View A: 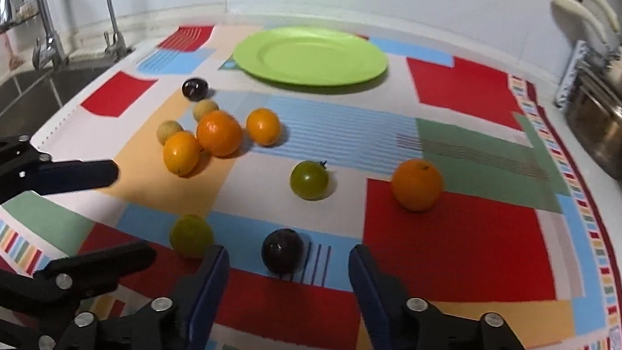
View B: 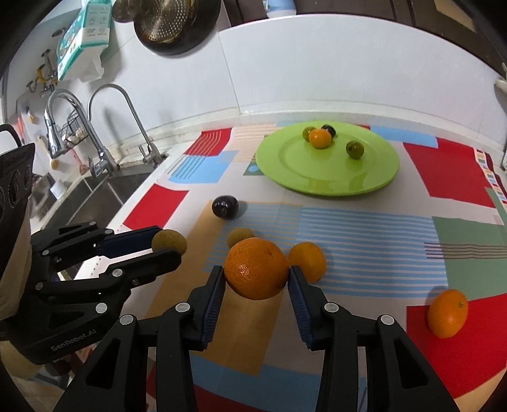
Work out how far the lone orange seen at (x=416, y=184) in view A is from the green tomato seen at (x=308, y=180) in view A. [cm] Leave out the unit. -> 7.8
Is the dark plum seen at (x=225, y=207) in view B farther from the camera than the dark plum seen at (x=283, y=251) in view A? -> Yes.
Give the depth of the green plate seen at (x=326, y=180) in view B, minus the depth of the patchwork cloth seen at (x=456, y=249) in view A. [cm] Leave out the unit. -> 5.8
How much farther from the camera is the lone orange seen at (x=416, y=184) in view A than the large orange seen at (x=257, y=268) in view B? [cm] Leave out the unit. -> 8.1
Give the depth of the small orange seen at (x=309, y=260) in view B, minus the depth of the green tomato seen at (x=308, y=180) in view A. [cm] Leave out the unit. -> -5.0
